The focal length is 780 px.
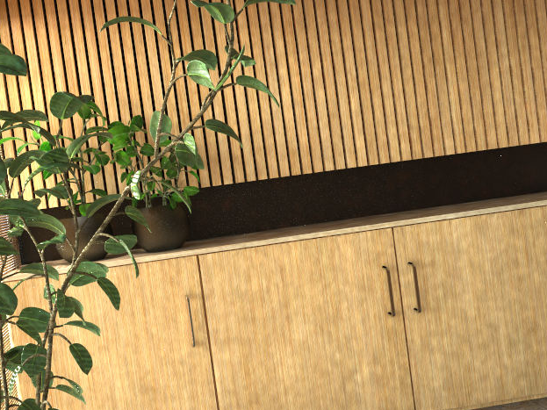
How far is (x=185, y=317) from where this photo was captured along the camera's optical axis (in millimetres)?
4744

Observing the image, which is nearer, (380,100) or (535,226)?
(535,226)

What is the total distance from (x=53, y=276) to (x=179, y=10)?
7.82 feet

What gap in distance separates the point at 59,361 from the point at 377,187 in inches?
101

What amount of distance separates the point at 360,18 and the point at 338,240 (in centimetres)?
179

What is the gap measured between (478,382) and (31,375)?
3.13 metres

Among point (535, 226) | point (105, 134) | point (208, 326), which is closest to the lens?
point (105, 134)

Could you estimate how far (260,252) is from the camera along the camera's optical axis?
481 cm

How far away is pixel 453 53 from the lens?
5653 mm

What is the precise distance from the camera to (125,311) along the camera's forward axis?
4.69 metres

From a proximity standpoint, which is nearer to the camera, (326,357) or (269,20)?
(326,357)

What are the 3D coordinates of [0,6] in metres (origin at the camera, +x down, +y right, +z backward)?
(-1.33, -1.82, -5.13)

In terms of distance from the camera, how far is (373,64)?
552 cm

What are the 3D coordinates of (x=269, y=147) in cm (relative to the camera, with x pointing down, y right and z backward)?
(-40, -3, -542)

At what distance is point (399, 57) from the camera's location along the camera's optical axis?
18.3ft

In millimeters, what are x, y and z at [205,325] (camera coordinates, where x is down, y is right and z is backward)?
(739, -421, -4761)

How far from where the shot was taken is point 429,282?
4974 millimetres

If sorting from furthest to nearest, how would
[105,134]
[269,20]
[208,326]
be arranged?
[269,20] → [208,326] → [105,134]

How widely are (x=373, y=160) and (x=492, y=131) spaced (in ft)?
2.93

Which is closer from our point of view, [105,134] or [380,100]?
[105,134]

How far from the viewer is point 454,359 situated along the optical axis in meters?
5.00

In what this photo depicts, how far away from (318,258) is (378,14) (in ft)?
6.08

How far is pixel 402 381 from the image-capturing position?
4956mm
